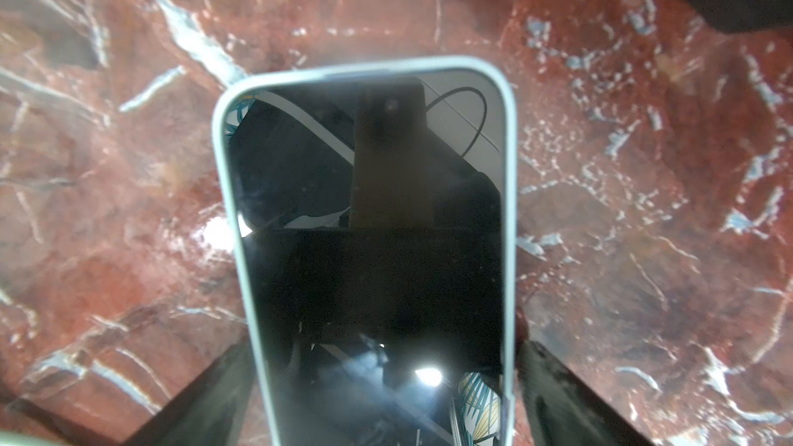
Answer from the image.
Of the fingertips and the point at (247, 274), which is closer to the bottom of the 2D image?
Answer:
the fingertips
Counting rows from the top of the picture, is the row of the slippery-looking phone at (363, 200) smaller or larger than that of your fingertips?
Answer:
smaller
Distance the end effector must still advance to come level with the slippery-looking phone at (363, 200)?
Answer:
0.5 inches
